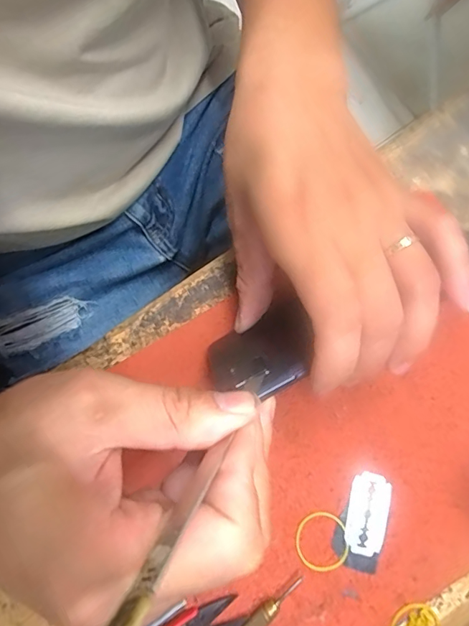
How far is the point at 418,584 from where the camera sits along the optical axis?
252 millimetres

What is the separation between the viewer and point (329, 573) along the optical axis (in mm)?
257

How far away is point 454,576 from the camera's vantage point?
9.92 inches

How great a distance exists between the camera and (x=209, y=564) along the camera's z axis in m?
0.137

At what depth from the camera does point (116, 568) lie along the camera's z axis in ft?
0.433

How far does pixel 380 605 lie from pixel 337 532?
43 mm

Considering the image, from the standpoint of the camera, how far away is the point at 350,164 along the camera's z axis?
0.193 metres

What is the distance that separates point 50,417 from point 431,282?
0.154 meters

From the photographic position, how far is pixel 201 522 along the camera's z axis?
142mm

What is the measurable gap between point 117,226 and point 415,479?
31.1cm

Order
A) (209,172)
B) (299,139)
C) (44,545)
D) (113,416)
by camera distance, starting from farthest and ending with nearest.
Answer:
(209,172) → (299,139) → (113,416) → (44,545)

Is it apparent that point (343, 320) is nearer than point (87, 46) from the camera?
Yes

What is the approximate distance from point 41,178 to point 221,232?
17.0 centimetres

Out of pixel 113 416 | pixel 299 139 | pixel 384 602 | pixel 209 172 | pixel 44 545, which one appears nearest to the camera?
pixel 44 545

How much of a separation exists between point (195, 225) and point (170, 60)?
15.3 cm

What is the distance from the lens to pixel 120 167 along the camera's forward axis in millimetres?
357

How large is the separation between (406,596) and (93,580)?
197 mm

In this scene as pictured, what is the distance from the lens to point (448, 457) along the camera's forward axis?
25.9cm

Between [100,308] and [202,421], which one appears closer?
[202,421]

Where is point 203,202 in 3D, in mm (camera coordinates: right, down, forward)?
(-30, -110, 434)

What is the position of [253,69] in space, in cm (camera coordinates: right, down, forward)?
(1.0, -12.2, 21.3)

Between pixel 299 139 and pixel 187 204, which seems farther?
pixel 187 204

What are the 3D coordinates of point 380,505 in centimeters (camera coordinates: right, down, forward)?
(8.3, 10.7, 25.8)
